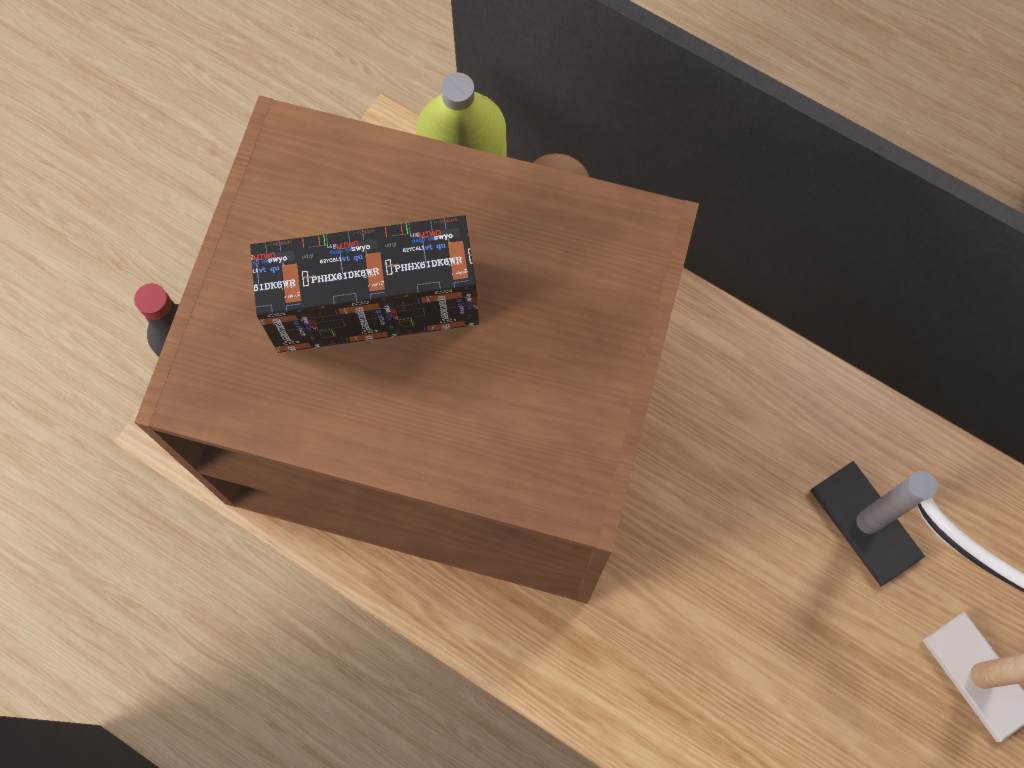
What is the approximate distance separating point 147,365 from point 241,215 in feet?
3.445

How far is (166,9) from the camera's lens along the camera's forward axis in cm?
222.7

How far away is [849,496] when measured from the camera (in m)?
1.292

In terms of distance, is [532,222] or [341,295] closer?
[341,295]

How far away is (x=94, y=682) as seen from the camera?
1.867 m

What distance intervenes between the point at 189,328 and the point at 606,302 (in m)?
0.351

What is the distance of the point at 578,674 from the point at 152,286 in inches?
22.64

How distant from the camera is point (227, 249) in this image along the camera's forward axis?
1037mm

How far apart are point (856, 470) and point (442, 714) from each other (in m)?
0.838

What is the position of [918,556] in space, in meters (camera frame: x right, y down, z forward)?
(0.427, 0.181, 1.272)

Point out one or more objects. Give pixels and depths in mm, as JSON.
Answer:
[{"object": "box", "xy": [365, 284], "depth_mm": 931}]

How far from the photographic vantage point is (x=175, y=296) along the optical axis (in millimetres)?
2058

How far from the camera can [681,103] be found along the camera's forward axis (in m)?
1.417

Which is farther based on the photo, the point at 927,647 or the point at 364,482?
the point at 927,647

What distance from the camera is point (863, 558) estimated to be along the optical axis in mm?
1275

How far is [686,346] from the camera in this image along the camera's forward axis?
4.456 feet

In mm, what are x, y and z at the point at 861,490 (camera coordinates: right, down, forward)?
(373, 114, 1294)

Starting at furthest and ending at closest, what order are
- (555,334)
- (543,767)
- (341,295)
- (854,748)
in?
(543,767)
(854,748)
(555,334)
(341,295)
